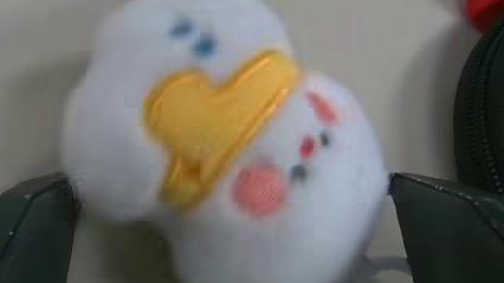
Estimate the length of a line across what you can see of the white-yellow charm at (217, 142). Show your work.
Physical size ≈ 6.7 cm
Edge pixels: (95, 35), (353, 262)
Size in pixels = √((353 - 95)² + (262 - 35)²) = 344 px
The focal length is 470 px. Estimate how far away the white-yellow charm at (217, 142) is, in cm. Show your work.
Depth = focal length · physical size / size in pixels = 470 · 6.7 / 344 = 9.2 cm
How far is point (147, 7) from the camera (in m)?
0.093
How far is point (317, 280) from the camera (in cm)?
8.6
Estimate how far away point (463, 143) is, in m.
0.124
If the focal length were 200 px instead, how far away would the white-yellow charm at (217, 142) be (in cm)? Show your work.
Depth = focal length · physical size / size in pixels = 200 · 6.7 / 344 = 3.9 cm
